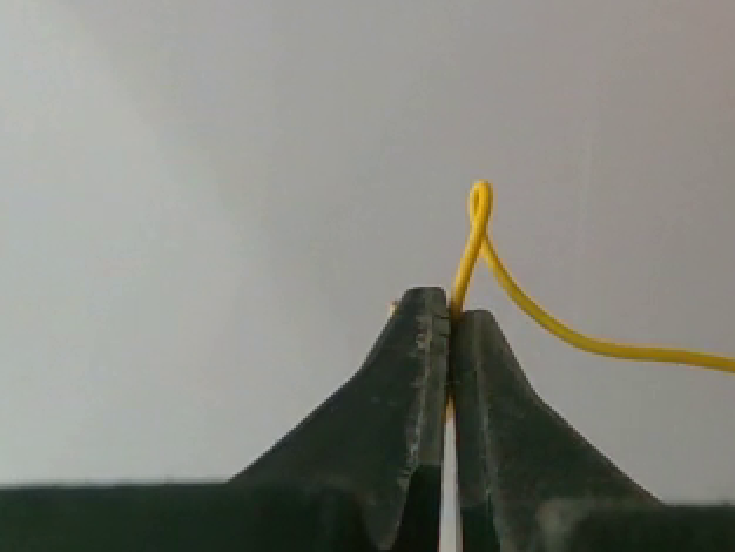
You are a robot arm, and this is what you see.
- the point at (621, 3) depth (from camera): 24.7 in.
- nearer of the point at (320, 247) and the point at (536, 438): The point at (536, 438).
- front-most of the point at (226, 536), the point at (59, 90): The point at (226, 536).
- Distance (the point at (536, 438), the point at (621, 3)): 23.0 in.
